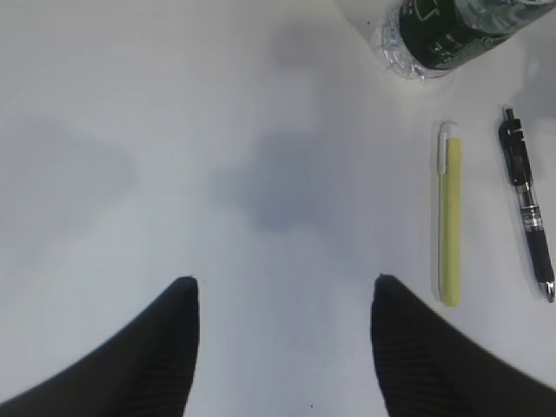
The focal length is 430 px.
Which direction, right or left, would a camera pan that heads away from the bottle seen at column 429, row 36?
Left

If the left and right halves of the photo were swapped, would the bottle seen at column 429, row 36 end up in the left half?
Yes

